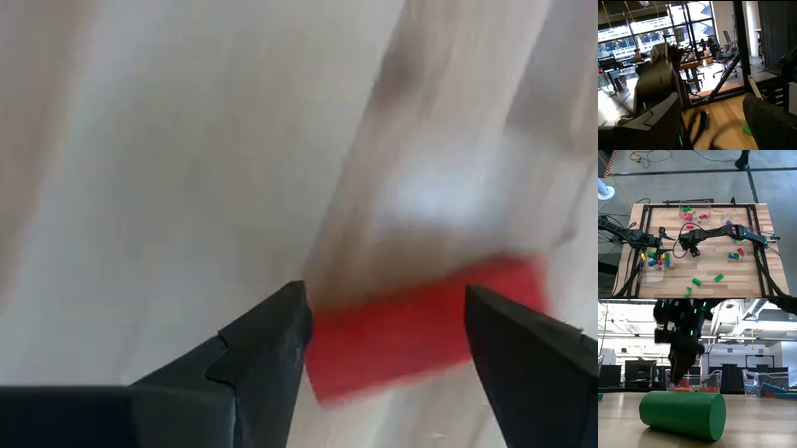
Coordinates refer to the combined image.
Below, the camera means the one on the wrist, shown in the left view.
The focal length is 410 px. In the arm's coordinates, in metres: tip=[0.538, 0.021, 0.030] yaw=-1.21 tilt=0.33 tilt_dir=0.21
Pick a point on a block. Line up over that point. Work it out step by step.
Block: at (426, 325)
Spot straight below the gripper: (378, 286)
Offset right in the image ≈ 0.015 m
Offset up in the image ≈ -0.011 m
Image right, in the arm's axes = (cos(yaw), sin(yaw)) = (cos(-1.21), sin(-1.21)) = (0.353, -0.936)
Image up, in the arm's axes = (-sin(yaw), cos(yaw)) = (0.936, 0.353)
Move = offset right × image right + offset up × image up = 0.015 × (0.353, -0.936) + (-0.011) × (0.936, 0.353) = (-0.005, -0.018) m
New position = tip + move = (0.538, 0.021) + (-0.005, -0.018) = (0.533, 0.003) m
Length of the move = √((-0.005)² + (-0.018)²) = 0.019 m
Lined up before moving (within 0.02 m)? 0.019 < 0.02, so yes
